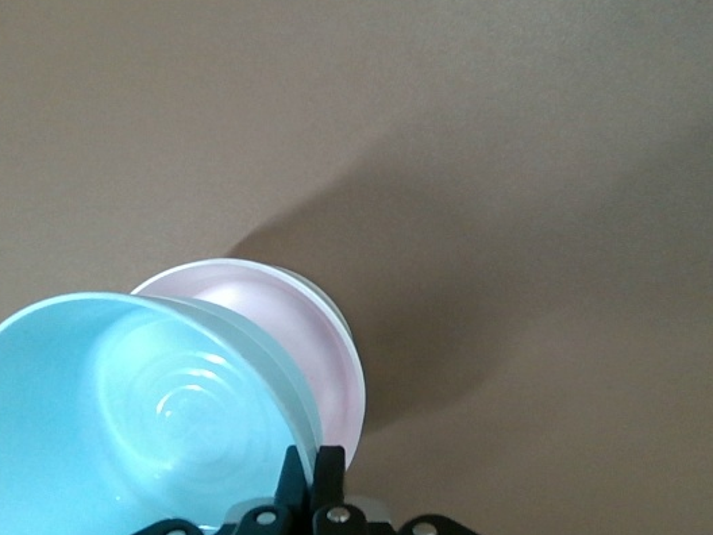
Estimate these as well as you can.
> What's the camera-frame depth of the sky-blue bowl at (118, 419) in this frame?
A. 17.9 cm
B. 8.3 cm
A.
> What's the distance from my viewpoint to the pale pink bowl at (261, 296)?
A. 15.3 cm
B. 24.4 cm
B.
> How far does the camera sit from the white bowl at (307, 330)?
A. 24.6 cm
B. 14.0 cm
A.
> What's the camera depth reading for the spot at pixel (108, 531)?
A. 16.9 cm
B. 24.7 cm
A.
